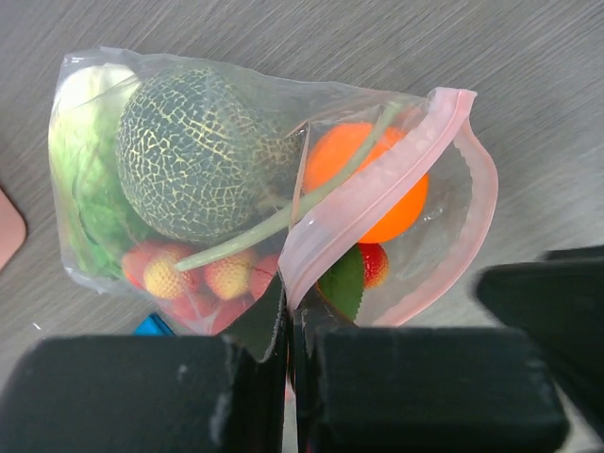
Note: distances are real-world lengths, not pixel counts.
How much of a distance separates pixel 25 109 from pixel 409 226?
412 mm

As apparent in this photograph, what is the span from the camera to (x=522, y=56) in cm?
25.8

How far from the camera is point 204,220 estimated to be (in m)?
0.205

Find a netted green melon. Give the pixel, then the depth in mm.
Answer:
(203, 151), 196 mm

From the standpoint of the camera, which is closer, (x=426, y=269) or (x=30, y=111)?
(x=426, y=269)

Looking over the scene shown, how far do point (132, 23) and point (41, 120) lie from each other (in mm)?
146

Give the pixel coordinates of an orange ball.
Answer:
(398, 209)

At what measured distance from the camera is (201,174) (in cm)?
19.8

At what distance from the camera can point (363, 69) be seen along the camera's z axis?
0.949ft

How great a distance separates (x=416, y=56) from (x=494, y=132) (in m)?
0.081

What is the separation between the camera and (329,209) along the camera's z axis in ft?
0.390

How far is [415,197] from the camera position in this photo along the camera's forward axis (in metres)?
0.214

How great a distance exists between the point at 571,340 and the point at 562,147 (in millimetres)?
208

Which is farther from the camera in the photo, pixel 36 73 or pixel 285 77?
pixel 36 73

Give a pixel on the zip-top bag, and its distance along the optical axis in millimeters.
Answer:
(274, 99), 297 millimeters

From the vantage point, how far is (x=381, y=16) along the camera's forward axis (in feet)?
0.918

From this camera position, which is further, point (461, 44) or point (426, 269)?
point (461, 44)

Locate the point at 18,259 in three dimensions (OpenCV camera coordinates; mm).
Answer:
(-329, 35, 423)

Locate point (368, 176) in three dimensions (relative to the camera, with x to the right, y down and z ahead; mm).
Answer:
(22, -18, 126)

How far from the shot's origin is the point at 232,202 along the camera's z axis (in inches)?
8.06
